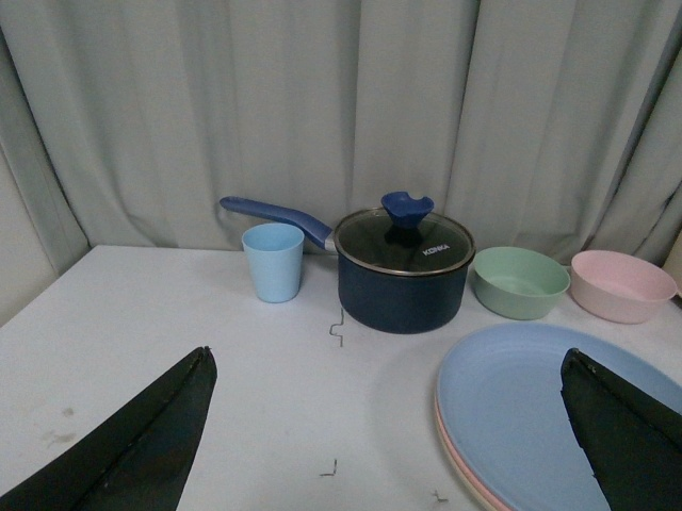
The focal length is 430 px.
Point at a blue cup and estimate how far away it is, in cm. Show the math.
Pixel: (282, 270)
Edge pixels: (267, 301), (274, 222)
Apparent size = sqrt((274 - 267)^2 + (301 - 222)^2) = 79 px
Actual size: about 10.2 cm
Depth = focal length * actual size / apparent size = 430 * 10.2 / 79 = 55.5 cm
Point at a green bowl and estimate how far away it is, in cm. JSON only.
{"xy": [519, 282], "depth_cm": 59.2}
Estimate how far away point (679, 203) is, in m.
0.551
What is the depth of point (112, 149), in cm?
56.6
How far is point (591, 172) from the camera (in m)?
0.550
